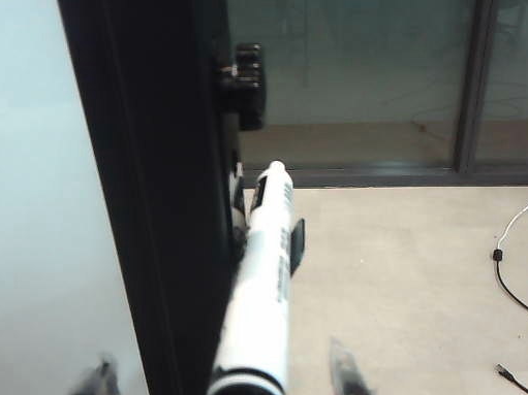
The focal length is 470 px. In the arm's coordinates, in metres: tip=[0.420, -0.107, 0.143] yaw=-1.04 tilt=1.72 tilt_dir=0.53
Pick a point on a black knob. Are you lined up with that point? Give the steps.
Black knob: pixel (246, 81)
Where the gripper would land if lowered vertically: (223, 370)
Error right in the picture ≈ 0.004 m
Error up in the picture ≈ 0.043 m
Picture right, in the arm's axes = (cos(yaw), sin(yaw)) = (cos(-1.04), sin(-1.04)) = (0.506, -0.862)
Picture up, in the arm's axes = (-sin(yaw), cos(yaw)) = (0.862, 0.506)
Move = error right · picture right + error up · picture up = 0.004 · (0.506, -0.862) + 0.043 · (0.862, 0.506) = (0.039, 0.018) m
New position = tip + move = (0.420, -0.107) + (0.039, 0.018) = (0.459, -0.089) m
Distance to move = √(0.039² + 0.018²) = 0.043 m
Lined up (within 0.02 m)? 0.043 ≥ 0.02, so no
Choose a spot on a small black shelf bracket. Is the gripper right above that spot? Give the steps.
Small black shelf bracket: pixel (294, 248)
Where the gripper would land if lowered vertically: (223, 370)
Error right in the picture ≈ 0.016 m
Error up in the picture ≈ 0.055 m
Picture right, in the arm's axes = (cos(yaw), sin(yaw)) = (cos(-1.04), sin(-1.04)) = (0.506, -0.862)
Picture up, in the arm's axes = (-sin(yaw), cos(yaw)) = (0.862, 0.506)
Move = error right · picture right + error up · picture up = 0.016 · (0.506, -0.862) + 0.055 · (0.862, 0.506) = (0.056, 0.014) m
New position = tip + move = (0.420, -0.107) + (0.056, 0.014) = (0.476, -0.093) m
Distance to move = √(0.056² + 0.014²) = 0.058 m
Lined up (within 0.02 m)? 0.058 ≥ 0.02, so no
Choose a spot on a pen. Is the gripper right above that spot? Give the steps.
Pen: pixel (264, 294)
Where the gripper would land if lowered vertically: (223, 370)
Error right in the picture ≈ 0.008 m
Error up in the picture ≈ 0.023 m
Picture right, in the arm's axes = (cos(yaw), sin(yaw)) = (cos(-1.04), sin(-1.04)) = (0.506, -0.862)
Picture up, in the arm's axes = (-sin(yaw), cos(yaw)) = (0.862, 0.506)
Move = error right · picture right + error up · picture up = 0.008 · (0.506, -0.862) + 0.023 · (0.862, 0.506) = (0.024, 0.005) m
New position = tip + move = (0.420, -0.107) + (0.024, 0.005) = (0.444, -0.102) m
Distance to move = √(0.024² + 0.005²) = 0.025 m
Lined up (within 0.02 m)? 0.025 ≥ 0.02, so no
